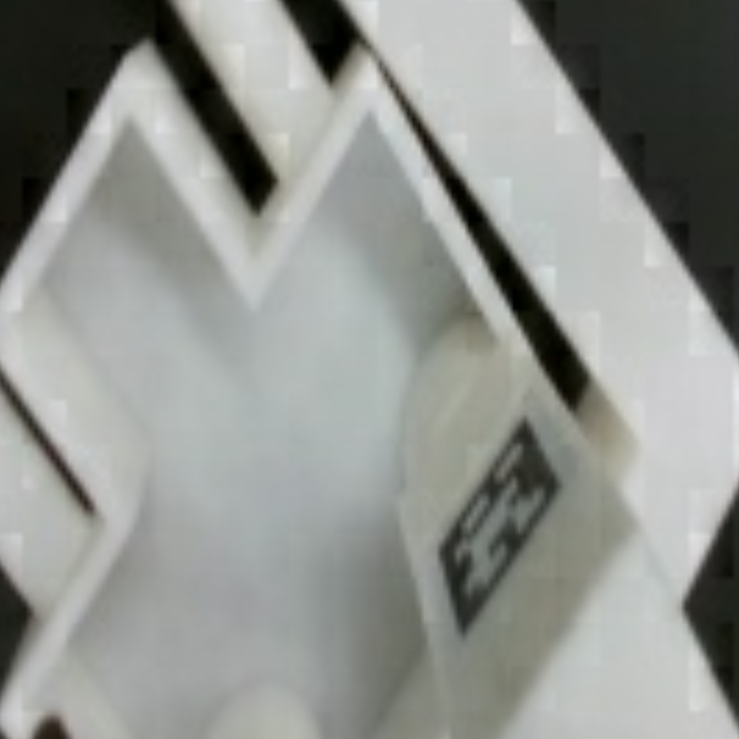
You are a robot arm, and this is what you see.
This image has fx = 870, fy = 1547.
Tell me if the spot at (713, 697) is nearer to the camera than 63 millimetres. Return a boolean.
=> false
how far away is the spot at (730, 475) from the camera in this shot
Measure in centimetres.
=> It's roughly 18.2 centimetres from the lens.
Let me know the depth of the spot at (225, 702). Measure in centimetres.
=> It's roughly 20.4 centimetres from the lens.
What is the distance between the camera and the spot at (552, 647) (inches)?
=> I'd estimate 4.6 inches.
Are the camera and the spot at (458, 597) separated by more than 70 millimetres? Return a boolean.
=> true
